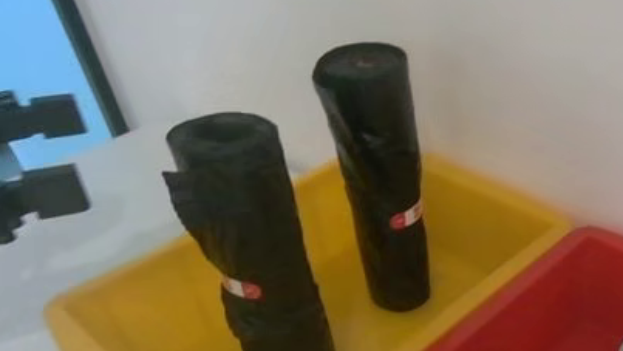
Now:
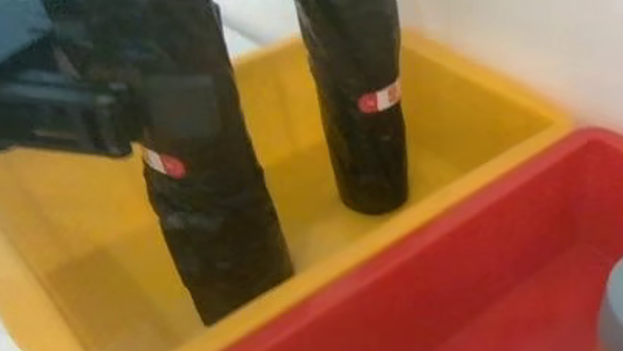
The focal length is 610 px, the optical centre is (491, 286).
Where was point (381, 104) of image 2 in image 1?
[407, 220]
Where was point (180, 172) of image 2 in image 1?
[257, 295]
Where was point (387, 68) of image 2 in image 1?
[412, 192]
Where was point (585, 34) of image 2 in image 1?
[572, 153]
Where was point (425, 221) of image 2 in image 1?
[460, 320]
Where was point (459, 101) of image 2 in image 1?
[470, 210]
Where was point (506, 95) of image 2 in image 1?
[510, 204]
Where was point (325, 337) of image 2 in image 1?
out of view
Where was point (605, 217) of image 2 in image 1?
[603, 300]
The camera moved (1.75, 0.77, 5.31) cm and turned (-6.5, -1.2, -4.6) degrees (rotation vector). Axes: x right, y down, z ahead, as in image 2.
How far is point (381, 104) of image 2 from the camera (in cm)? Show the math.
Match in image 1: (407, 220)
Lens distortion: small
Corrected for the turn = (407, 220) rotated by (6.5, 1.2, 4.6) degrees = (427, 143)
Parallax in x = 427 − 381 = 46 px
Pixels from centre = 427 − 491 = -64 px
Depth = (focal length × move right − pixels from centre × move ahead) ÷ parallax = (610 × 1.75 − (-64) × 5.31) ÷ 46 = (1067.5 − (-339.84)) ÷ 46 = 1407.34 ÷ 46 = 30.6 cm
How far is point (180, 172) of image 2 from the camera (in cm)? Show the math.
Match in image 1: (257, 295)
Lens distortion: small
Corrected for the turn = (257, 295) rotated by (6.5, 1.2, 4.6) degrees = (273, 208)
Parallax in x = 273 − 180 = 93 px
Pixels from centre = 273 − 491 = -218 px
Depth = (focal length × move right − pixels from centre × move ahead) ÷ parallax = (610 × 1.75 − (-218) × 5.31) ÷ 93 = (1067.5 − (-1157.58)) ÷ 93 = 2225.08 ÷ 93 = 23.9 cm
